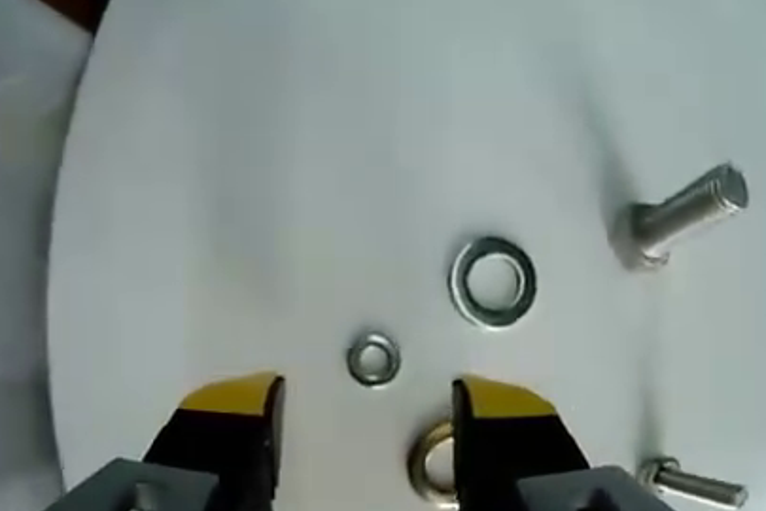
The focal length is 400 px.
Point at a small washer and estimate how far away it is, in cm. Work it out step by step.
Pixel: (373, 356)
Endpoints: (347, 359), (400, 359)
Size in pixels = 400 - 347 = 53 px
True size: about 1.9 cm
Depth = focal length * true size / size in pixels = 400 * 1.9 / 53 = 14.3 cm
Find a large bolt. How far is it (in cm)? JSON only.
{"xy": [681, 212], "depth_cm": 10.9}
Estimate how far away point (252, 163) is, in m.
0.168
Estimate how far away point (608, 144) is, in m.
0.166
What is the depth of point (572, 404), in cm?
12.6
